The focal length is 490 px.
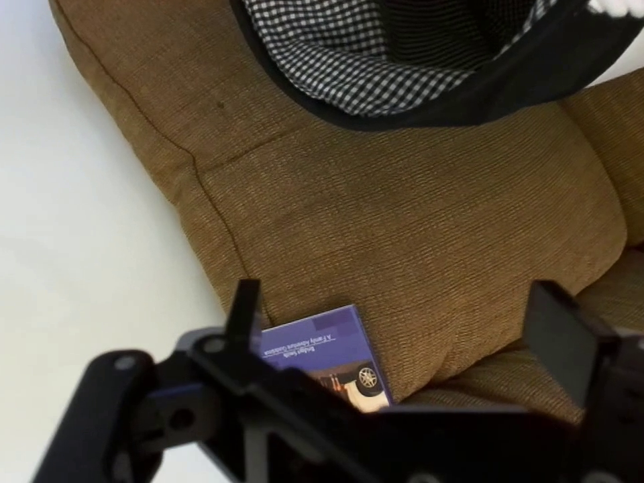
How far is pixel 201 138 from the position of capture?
51.3cm

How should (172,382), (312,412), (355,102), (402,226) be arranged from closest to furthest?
(312,412) < (172,382) < (355,102) < (402,226)

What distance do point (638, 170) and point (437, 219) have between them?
0.295 meters

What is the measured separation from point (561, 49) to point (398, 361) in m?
0.319

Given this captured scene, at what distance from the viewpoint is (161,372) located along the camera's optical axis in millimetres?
110

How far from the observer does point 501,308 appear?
0.527 meters

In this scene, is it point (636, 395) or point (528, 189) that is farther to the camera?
point (528, 189)

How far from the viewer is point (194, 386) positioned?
0.110 metres

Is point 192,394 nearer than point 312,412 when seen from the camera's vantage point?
No

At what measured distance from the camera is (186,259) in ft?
2.002

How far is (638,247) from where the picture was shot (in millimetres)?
657

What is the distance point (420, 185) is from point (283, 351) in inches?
8.65

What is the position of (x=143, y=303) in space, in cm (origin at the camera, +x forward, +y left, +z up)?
(57.9, 21.3, -7.4)

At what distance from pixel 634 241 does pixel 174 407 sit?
69.4 centimetres

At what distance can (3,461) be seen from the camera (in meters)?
0.488

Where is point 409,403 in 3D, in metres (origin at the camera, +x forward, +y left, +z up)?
(0.508, -0.089, -0.166)

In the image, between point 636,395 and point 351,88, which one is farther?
point 351,88

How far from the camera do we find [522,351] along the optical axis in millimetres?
553

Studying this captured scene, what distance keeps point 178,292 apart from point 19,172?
0.748 ft

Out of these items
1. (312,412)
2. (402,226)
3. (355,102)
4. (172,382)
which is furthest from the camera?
(402,226)

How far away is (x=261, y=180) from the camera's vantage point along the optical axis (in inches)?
19.82

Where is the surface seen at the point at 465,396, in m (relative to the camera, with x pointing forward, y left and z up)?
(0.510, -0.146, -0.159)

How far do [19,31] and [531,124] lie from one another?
2.064 feet
